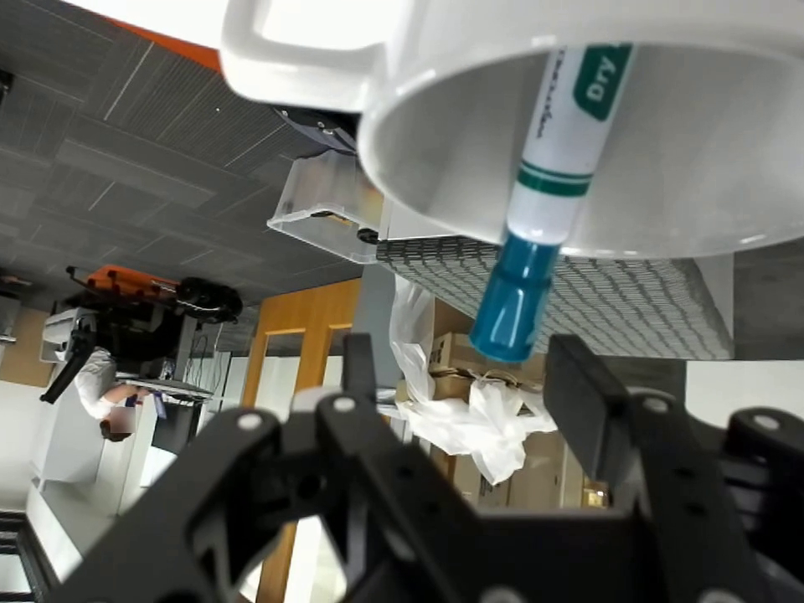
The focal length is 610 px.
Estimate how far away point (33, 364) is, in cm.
750.9
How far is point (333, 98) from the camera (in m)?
0.121
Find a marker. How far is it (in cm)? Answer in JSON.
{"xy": [584, 78], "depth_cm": 12.7}
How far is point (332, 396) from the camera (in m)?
0.127
